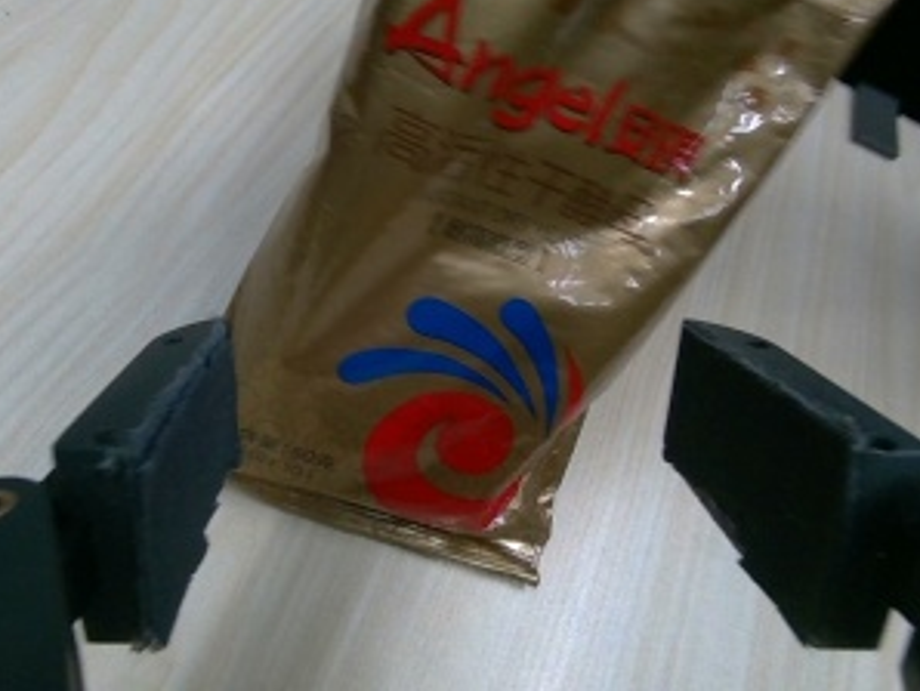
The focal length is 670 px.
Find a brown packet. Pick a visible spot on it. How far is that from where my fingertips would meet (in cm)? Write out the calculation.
Where the fingertips would meet: pixel (452, 365), depth ≈ 11.4 cm
Brown packet: pixel (585, 84), depth ≈ 11.7 cm
Ahead = object depth - fingertip depth = 11.7 - 11.4 = 0.3 cm
Right of the fingertips ≈ 2.4 cm
Down from the fingertips ≈ -4.9 cm
Distance = √(ahead² + right² + down²) = √(0.3² + 2.4² + (-4.9)²) = 5.5 cm
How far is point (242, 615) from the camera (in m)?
0.148
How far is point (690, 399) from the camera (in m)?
0.096
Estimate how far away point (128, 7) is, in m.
0.235
